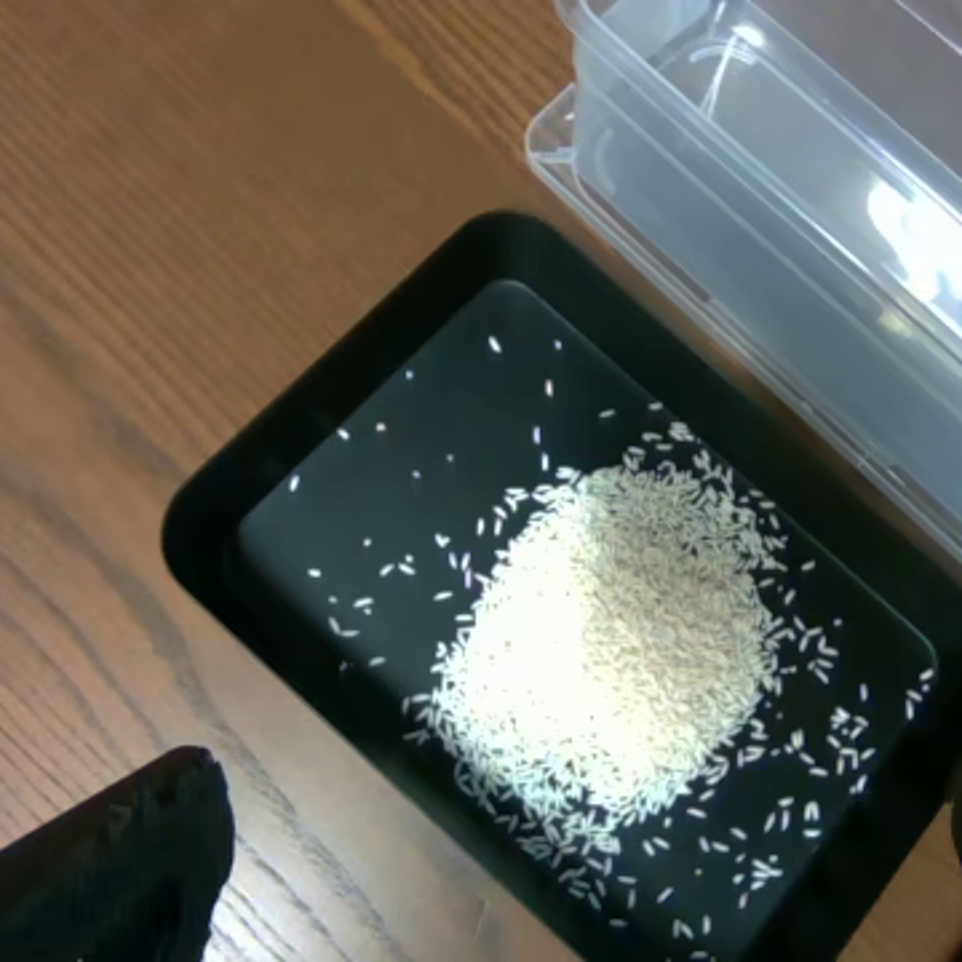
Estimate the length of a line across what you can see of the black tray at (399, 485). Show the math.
Actual size ≈ 28.6 cm
Edge pixels: (321, 361), (888, 878)
Apparent size = √((888 - 321)² + (878 - 361)²) = 767 px
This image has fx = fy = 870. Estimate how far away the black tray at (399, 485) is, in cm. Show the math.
Distance = focal length · actual size / apparent size = 870 · 28.6 / 767 = 32.4 cm
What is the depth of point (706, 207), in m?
0.32
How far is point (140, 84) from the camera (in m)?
0.37
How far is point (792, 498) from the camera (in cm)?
35.7
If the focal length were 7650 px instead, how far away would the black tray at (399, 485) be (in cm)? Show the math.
Distance = focal length · actual size / apparent size = 7650 · 28.6 / 767 = 285.3 cm
